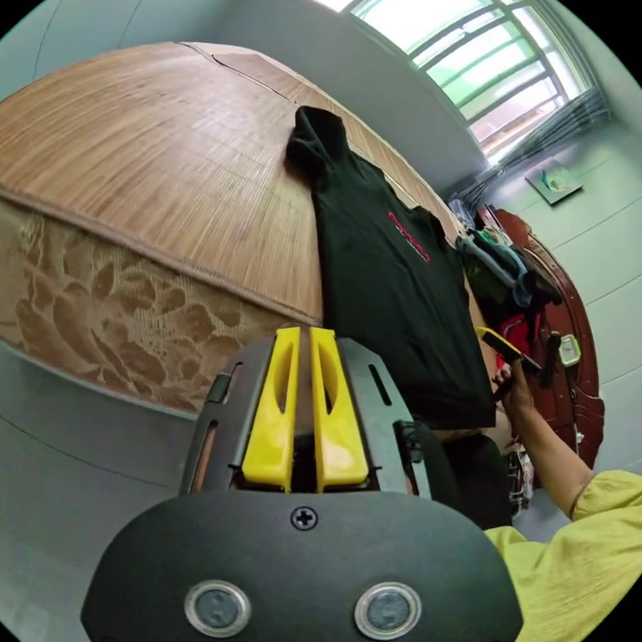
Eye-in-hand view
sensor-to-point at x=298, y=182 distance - 44.0 centimetres
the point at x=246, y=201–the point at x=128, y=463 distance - 83.0 centimetres
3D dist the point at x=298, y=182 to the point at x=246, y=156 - 11.7 centimetres
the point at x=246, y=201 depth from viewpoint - 32.1 centimetres
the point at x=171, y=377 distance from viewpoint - 24.7 centimetres
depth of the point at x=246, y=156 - 37.2 centimetres
